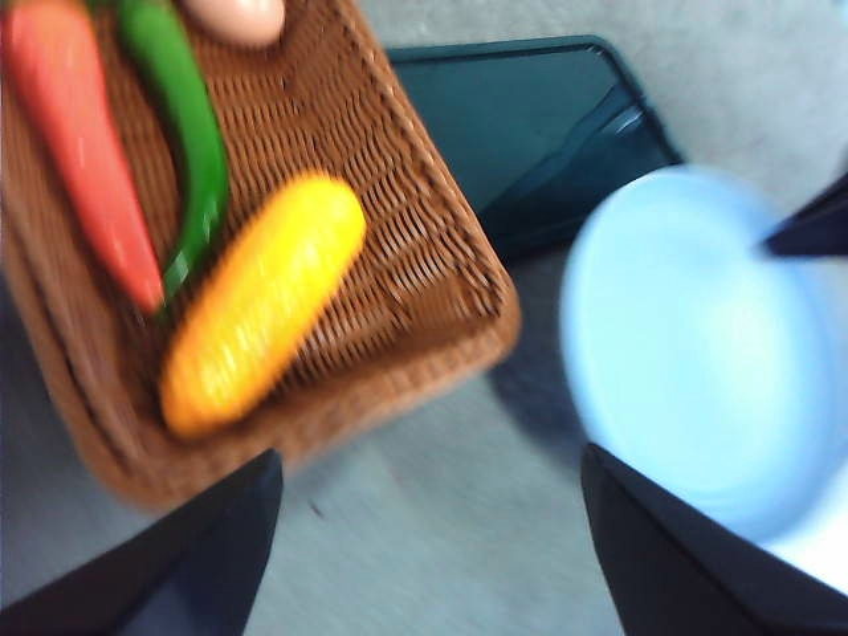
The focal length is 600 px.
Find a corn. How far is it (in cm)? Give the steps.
Position in the image: (278, 274)
Edge pixels: (176, 435), (338, 181)
Size in pixels = √((338 - 176)² + (435 - 181)²) = 301 px
Actual size ≈ 13.6 cm
Depth = focal length × actual size / size in pixels = 600 × 13.6 / 301 = 27.1 cm
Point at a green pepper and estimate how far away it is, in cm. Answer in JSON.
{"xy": [151, 32], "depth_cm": 29.5}
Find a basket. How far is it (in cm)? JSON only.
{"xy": [422, 317], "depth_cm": 32.4}
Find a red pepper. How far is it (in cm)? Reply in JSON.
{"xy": [51, 56], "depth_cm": 25.8}
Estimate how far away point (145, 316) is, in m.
0.275
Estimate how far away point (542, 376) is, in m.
0.368
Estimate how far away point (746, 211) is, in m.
0.360
